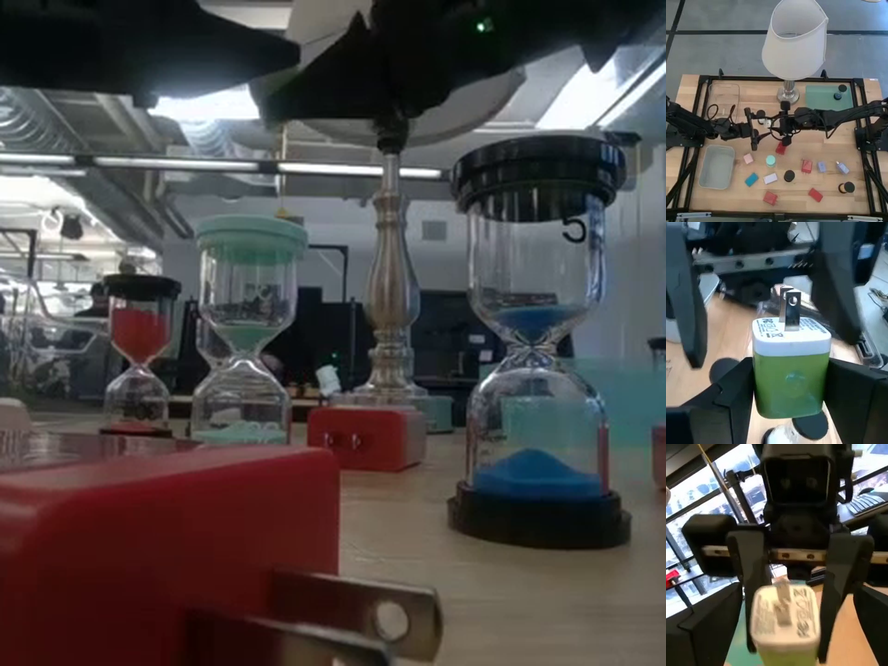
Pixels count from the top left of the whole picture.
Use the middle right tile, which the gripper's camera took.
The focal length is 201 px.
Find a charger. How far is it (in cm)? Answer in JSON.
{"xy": [790, 388], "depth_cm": 8.3}
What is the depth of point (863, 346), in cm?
58.0
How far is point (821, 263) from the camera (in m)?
0.111
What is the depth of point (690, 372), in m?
0.321
